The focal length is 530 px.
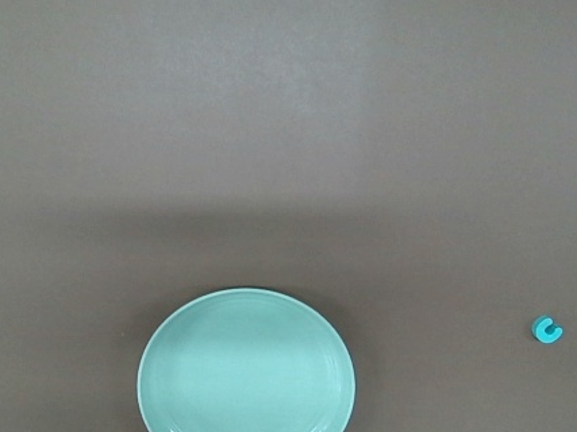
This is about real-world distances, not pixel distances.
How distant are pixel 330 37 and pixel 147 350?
12.15 inches

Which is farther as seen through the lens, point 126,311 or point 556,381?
point 556,381

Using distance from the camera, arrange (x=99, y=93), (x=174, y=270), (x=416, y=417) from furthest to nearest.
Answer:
(x=416, y=417), (x=174, y=270), (x=99, y=93)

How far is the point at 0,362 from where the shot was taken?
466 mm

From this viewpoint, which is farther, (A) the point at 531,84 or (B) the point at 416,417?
(B) the point at 416,417

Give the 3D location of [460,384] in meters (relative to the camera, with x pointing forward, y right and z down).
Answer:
(0.506, 0.165, 0.162)

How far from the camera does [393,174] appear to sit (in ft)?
1.541

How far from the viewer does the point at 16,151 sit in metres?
0.440

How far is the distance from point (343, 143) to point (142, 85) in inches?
6.97

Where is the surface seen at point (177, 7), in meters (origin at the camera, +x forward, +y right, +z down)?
(0.434, -0.091, -0.169)

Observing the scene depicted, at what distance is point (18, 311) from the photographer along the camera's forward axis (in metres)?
0.460

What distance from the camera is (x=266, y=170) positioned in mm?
460

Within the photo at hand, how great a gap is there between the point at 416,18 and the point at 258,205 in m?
0.200

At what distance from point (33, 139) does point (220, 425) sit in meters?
0.314

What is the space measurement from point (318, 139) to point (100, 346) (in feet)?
0.902

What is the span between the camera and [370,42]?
0.451 meters

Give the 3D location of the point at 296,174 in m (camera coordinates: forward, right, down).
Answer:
(0.463, 0.006, -0.035)

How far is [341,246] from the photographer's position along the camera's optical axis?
1.560 ft

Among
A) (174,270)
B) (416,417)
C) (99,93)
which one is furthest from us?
(416,417)

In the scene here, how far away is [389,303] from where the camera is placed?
1.600ft

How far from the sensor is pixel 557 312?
0.501m

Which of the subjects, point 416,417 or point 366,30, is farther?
point 416,417

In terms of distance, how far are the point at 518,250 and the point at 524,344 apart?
0.093 meters
